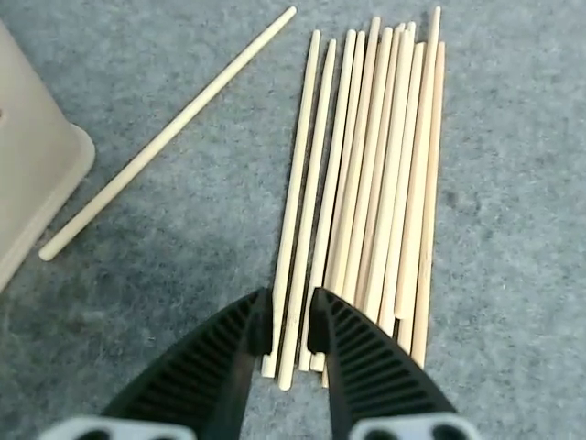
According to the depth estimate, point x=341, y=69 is 23 centimeters from the camera.
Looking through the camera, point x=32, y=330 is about 17 centimeters away.
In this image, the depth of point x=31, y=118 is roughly 15 centimeters.
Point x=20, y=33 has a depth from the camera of 22 centimeters.
